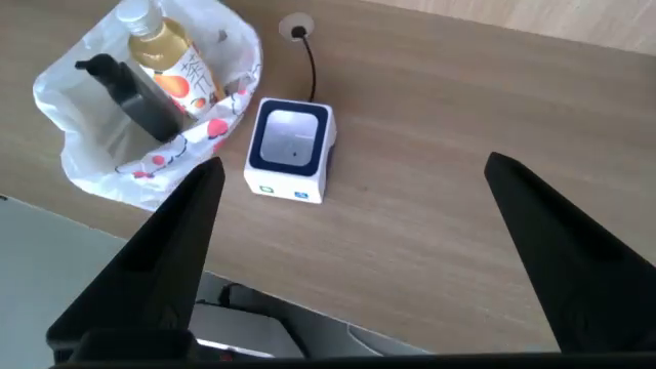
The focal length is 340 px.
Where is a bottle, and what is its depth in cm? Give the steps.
Position in the image: (162, 49)
Opposite edges: (146, 72), (188, 36)
Apparent span = √((188 - 146)² + (72 - 36)²) = 55 px
True span ≈ 6.4 cm
Distance = focal length × true span / apparent span = 340 × 6.4 / 55 = 39.6 cm
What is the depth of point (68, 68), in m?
0.447
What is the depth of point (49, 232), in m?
1.259
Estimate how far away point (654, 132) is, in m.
0.460
